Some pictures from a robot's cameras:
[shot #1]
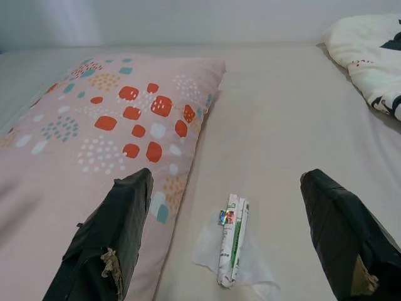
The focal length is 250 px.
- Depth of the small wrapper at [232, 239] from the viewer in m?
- 0.381 metres.
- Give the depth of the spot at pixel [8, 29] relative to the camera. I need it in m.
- 0.931 metres.
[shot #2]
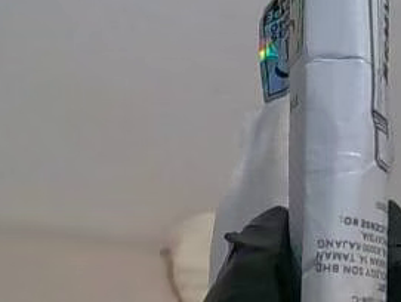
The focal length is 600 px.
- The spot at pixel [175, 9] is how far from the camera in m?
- 0.859 metres.
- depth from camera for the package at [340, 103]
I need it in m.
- 0.080 metres.
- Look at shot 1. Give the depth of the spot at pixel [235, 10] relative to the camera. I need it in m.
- 0.825 metres.
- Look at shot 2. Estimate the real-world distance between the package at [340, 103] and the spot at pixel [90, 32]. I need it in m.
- 0.808 metres.
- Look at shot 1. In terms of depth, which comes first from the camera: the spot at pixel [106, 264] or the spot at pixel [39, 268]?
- The spot at pixel [106, 264].
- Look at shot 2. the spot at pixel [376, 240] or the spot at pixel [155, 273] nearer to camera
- The spot at pixel [376, 240].
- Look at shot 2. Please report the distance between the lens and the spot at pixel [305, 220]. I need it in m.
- 0.076 metres.
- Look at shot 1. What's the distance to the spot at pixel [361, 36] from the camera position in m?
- 0.732 metres.
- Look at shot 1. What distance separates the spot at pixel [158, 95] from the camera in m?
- 0.440 metres.
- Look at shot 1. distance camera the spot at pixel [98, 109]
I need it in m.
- 0.395 metres.
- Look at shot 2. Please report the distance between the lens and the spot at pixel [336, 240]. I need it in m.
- 0.073 metres.
